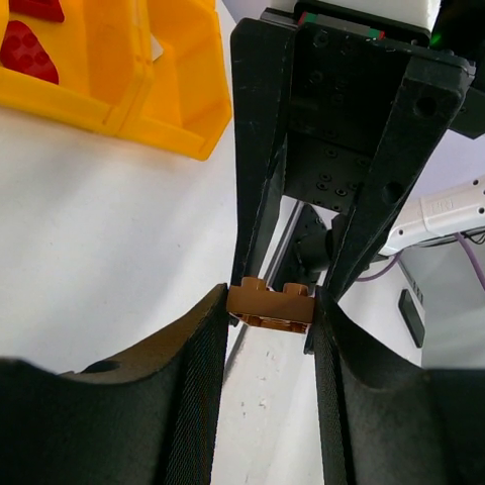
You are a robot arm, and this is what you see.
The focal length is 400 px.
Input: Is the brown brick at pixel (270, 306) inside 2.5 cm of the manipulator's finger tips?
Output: yes
